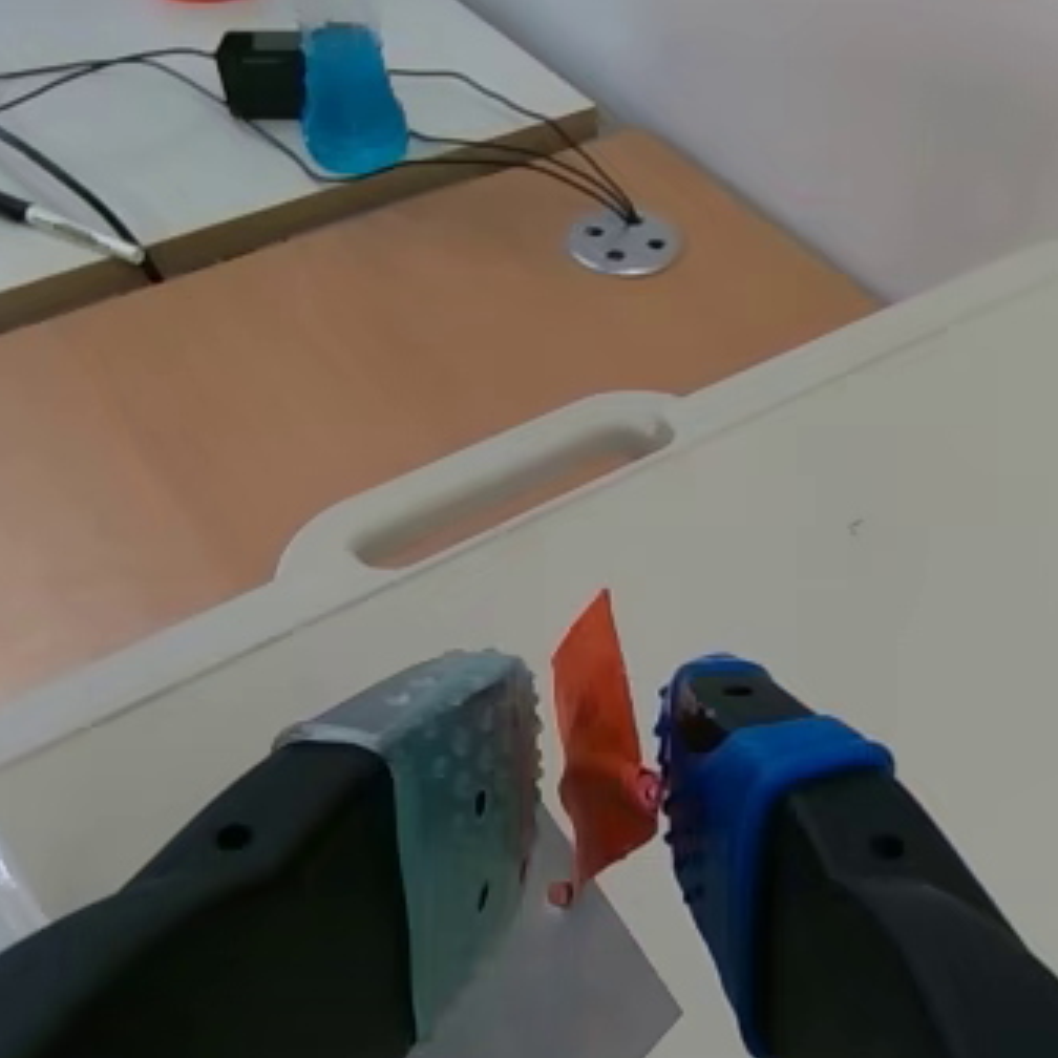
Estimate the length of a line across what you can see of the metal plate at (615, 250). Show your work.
Real span ≈ 7.4 cm
Edge pixels: (568, 244), (681, 244)
Span in pixels = 681 − 568 = 113 px
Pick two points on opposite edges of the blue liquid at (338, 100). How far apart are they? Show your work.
Real span ≈ 5.6 cm
Edge pixels: (307, 100), (395, 100)
Span in pixels = 395 − 307 = 88 px
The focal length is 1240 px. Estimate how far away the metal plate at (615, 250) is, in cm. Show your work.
Depth = focal length × real span ÷ span in pixels = 1240 × 7.4 ÷ 113 = 81.2 cm
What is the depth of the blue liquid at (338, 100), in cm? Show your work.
Depth = focal length × real span ÷ span in pixels = 1240 × 5.6 ÷ 88 = 78.9 cm
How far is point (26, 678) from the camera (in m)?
0.562
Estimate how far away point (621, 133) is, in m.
0.889
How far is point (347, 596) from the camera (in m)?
0.318
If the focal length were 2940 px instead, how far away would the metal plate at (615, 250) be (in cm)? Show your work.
Depth = focal length × real span ÷ span in pixels = 2940 × 7.4 ÷ 113 = 192.5 cm
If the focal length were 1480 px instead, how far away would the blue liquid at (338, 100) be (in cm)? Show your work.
Depth = focal length × real span ÷ span in pixels = 1480 × 5.6 ÷ 88 = 94.2 cm
